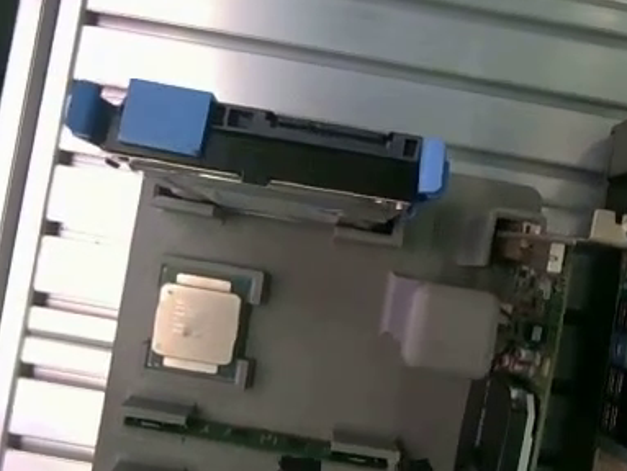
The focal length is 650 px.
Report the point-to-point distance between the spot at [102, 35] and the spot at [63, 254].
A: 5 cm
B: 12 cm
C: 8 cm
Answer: B
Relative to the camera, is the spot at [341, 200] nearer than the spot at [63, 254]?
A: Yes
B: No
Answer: A
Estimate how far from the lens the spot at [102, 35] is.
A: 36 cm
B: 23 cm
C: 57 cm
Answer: A
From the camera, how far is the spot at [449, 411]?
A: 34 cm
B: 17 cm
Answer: A
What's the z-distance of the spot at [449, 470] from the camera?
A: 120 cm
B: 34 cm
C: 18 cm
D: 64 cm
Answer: B
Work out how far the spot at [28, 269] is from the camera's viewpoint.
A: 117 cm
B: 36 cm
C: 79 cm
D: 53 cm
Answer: B
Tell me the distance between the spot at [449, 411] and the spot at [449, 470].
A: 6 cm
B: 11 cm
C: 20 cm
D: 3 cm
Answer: D
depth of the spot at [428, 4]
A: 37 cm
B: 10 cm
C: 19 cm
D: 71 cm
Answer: A
